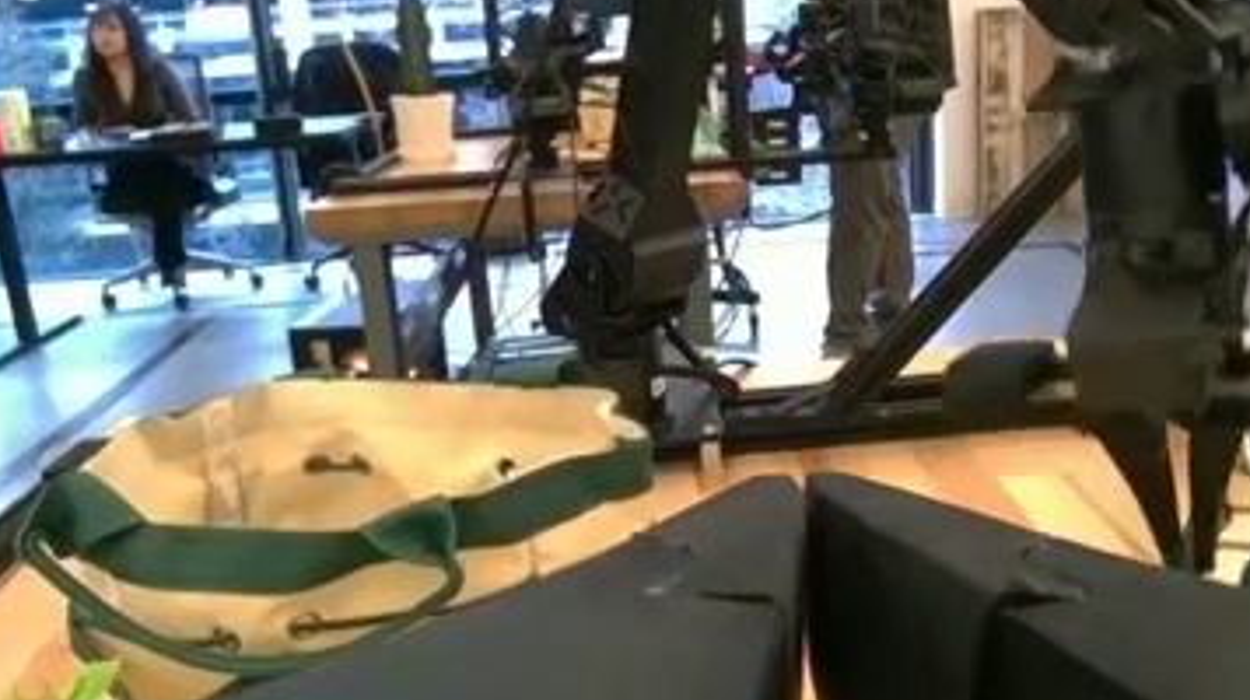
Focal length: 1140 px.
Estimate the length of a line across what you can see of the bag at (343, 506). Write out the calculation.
True size ≈ 18.9 cm
Edge pixels: (65, 593), (623, 419)
Apparent size = √((623 - 65)² + (593 - 419)²) = 584 px
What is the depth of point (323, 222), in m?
2.02
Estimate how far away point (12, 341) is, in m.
4.34
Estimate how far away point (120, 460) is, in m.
0.40
